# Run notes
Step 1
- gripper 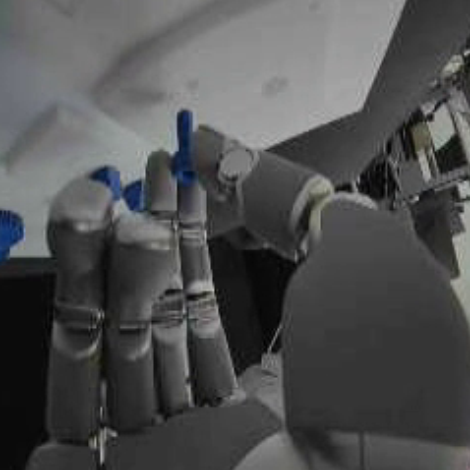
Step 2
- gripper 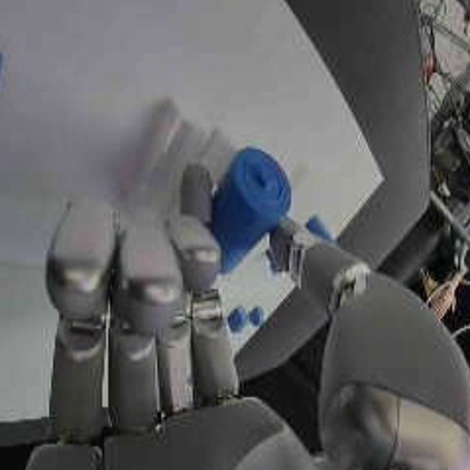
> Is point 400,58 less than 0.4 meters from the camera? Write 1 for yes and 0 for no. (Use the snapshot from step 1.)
1
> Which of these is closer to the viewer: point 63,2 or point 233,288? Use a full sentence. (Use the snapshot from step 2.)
Comparing how far point 63,2 and point 233,288 are from the camera, the nearer is point 63,2.
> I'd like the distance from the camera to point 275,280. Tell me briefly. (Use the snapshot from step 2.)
The depth of point 275,280 is 0.294 meters.
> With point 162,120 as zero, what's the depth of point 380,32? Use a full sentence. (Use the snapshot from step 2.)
The depth gap between point 162,120 and the farther point 380,32 is 0.027 meters.
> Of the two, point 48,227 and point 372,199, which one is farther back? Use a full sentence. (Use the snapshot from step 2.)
Between point 48,227 and point 372,199, the one lying at greater depth is point 372,199.
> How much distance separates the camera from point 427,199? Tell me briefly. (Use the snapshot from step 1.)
The camera sees point 427,199 at a depth of 1.142 meters.
